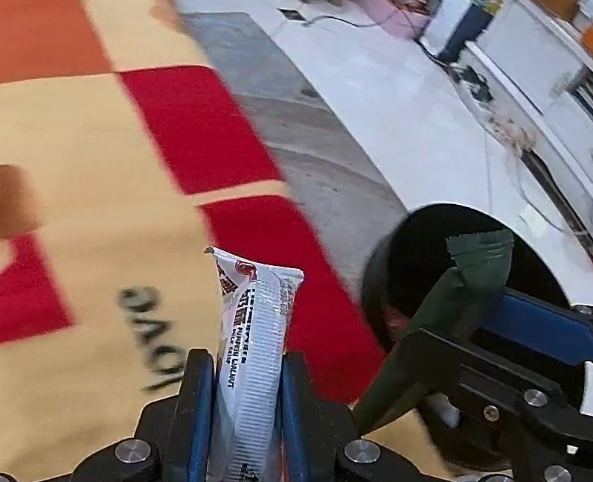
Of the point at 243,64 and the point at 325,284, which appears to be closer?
the point at 325,284

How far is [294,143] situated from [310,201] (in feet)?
0.580

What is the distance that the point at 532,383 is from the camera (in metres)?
0.106

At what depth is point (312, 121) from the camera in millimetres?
1152

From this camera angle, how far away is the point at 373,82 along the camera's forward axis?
1.411 m

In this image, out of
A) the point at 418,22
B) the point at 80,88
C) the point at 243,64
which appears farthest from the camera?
the point at 418,22

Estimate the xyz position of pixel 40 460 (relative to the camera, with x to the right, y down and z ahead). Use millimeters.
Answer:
(-98, 86, 143)

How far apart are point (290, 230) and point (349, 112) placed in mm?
1056

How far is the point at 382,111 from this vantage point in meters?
1.309

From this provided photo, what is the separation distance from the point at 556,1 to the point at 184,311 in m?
1.628

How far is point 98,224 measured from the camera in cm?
21.4

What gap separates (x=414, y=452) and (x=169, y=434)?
16.4cm

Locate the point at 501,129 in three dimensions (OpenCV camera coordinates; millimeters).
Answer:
(745, -399, 1511)

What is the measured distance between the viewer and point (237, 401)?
0.100 metres

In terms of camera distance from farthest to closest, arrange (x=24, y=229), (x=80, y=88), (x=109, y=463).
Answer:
(x=80, y=88) > (x=24, y=229) > (x=109, y=463)

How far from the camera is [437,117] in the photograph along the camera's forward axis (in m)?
1.427

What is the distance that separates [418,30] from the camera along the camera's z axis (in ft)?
5.677

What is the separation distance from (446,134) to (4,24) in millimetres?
1316

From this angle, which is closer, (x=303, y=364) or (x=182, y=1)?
(x=303, y=364)

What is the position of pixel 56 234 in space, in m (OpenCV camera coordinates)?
(-0.117, -0.004, 0.202)

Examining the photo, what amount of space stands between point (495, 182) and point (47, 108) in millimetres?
1331

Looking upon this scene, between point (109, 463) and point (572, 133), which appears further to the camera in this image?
point (572, 133)

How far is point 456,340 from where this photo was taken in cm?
12.4
